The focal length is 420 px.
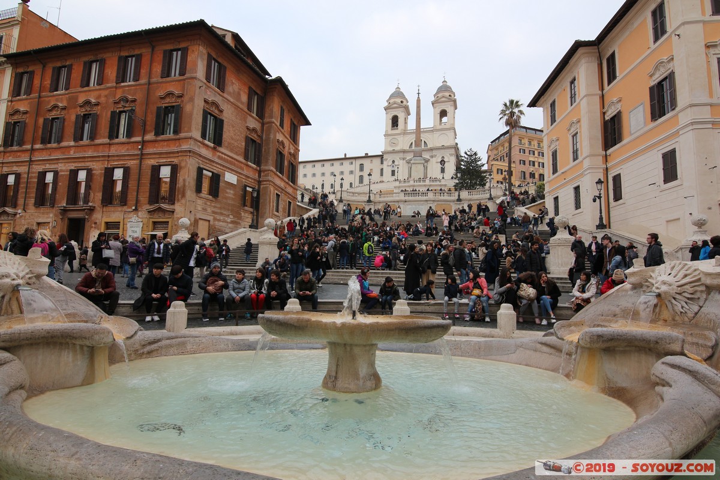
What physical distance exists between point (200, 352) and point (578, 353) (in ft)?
15.5

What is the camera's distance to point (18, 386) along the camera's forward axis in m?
3.22

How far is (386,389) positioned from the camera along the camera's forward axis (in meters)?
4.39

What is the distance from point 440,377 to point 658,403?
2211mm

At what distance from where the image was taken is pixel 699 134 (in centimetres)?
1681

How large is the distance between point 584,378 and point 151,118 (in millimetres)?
27676

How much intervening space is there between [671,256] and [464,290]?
6237 mm

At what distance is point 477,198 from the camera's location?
52469mm

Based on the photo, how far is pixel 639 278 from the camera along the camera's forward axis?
506 cm

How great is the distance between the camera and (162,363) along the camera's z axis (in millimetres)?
5199

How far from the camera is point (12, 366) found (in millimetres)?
3359

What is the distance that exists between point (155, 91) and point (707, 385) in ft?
95.9

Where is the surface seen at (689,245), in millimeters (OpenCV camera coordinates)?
(11018, 171, 14117)

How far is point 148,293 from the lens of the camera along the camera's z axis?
852 cm

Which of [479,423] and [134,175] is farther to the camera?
[134,175]

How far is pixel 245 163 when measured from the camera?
2975cm

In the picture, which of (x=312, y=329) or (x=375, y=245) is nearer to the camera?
(x=312, y=329)

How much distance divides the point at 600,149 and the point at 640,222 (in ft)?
19.2

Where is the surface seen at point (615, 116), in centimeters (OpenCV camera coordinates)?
(1385, -669, 2288)

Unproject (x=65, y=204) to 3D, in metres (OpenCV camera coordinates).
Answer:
(-18.37, -2.19, 26.27)

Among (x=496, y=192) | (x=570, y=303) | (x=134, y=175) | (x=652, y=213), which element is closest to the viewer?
(x=570, y=303)

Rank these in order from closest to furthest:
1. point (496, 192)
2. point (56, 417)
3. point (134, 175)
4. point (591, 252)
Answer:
point (56, 417) < point (591, 252) < point (134, 175) < point (496, 192)

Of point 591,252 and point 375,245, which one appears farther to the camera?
point 375,245
